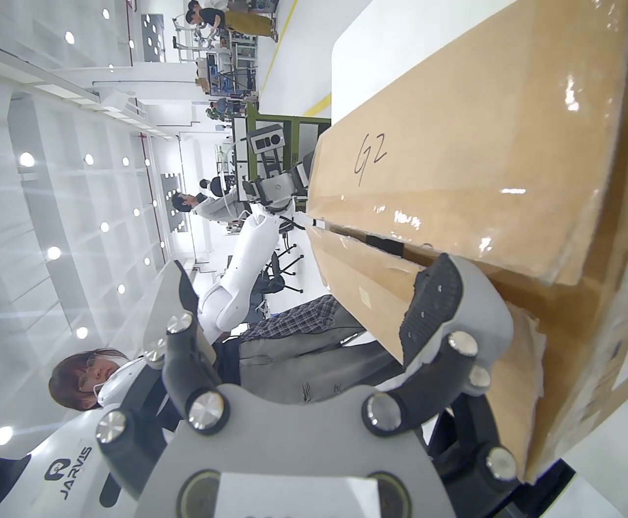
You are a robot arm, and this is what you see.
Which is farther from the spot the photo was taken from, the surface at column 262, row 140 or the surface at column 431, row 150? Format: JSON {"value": "surface at column 262, row 140"}
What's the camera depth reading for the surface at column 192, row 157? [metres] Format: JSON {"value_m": 6.56}
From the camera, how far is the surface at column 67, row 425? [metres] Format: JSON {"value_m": 0.37}
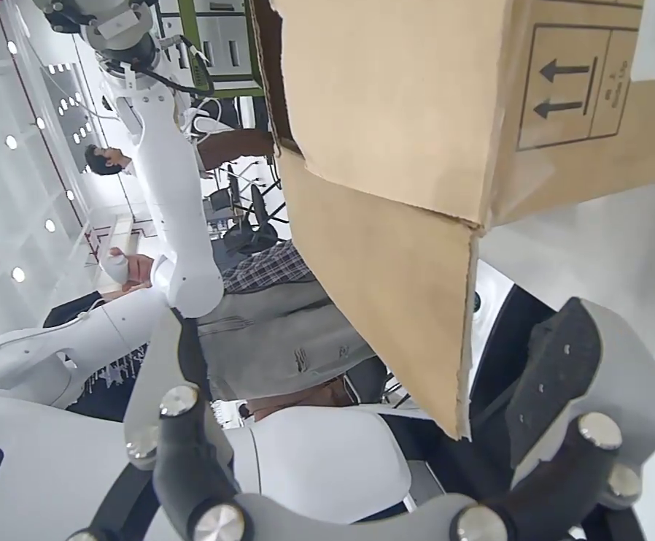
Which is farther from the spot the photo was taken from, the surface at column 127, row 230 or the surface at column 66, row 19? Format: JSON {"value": "surface at column 127, row 230"}
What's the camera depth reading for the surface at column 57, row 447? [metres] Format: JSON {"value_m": 0.37}
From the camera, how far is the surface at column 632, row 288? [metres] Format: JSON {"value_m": 0.21}
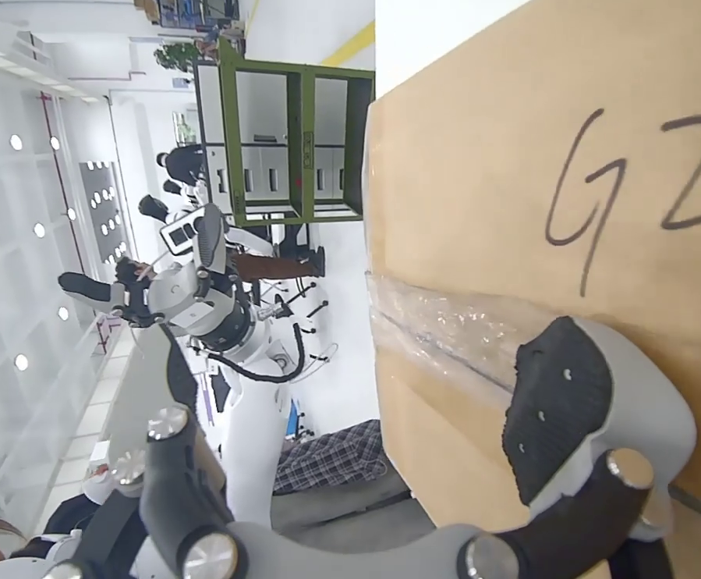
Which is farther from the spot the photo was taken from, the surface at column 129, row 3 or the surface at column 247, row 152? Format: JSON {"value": "surface at column 129, row 3"}
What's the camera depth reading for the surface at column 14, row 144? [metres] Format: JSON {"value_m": 5.96}
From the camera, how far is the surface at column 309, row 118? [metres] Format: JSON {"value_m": 1.59}
